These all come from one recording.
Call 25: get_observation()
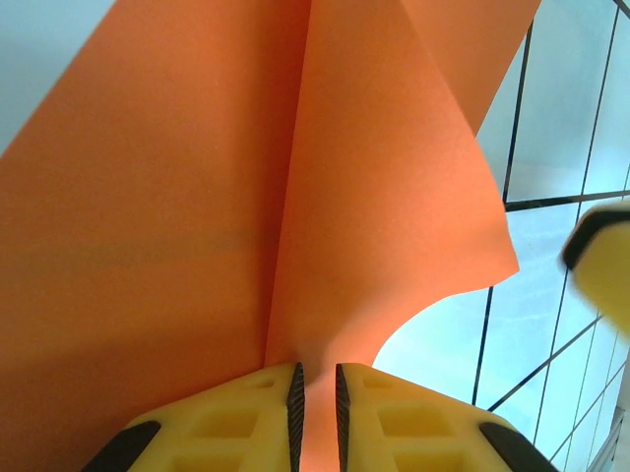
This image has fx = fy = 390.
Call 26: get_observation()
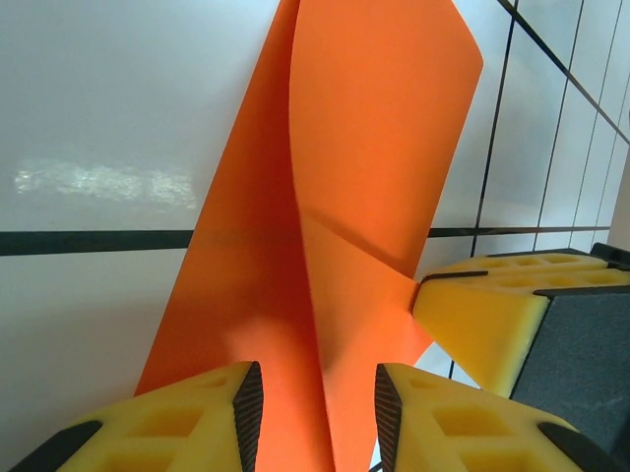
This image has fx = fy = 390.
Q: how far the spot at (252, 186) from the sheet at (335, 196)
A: Around 0.030 m.
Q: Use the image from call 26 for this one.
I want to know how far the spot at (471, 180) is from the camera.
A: Around 0.175 m.
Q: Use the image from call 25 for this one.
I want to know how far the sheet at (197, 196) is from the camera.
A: Around 0.071 m.
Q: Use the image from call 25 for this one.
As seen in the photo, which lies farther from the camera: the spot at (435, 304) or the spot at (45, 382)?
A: The spot at (435, 304).
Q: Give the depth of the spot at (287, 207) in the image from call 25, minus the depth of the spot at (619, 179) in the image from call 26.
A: -0.366 m.
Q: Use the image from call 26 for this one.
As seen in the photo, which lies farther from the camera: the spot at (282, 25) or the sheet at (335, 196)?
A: The sheet at (335, 196).
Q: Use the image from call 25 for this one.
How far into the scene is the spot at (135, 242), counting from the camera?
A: Around 0.065 m.
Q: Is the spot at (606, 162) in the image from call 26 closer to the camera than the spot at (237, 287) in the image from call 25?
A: No.
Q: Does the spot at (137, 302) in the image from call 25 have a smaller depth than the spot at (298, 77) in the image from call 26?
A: Yes.
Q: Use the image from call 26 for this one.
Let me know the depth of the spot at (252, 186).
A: Around 0.093 m.
